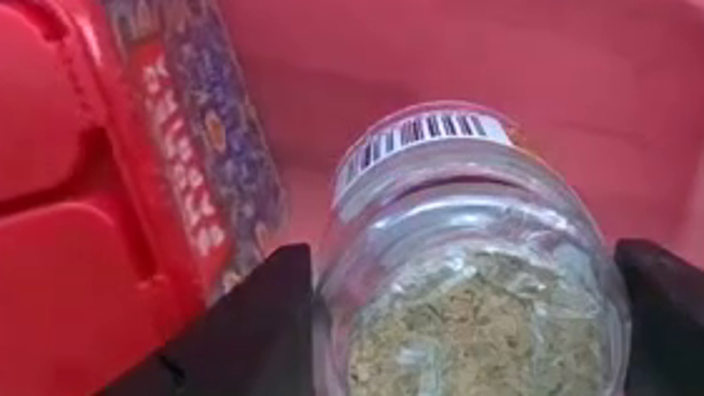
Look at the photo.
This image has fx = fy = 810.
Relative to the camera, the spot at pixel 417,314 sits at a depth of 91 mm.
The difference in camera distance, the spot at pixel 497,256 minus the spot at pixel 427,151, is -22 mm.
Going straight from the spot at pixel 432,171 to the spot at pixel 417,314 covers 22 mm.
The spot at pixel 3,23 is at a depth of 86 mm.
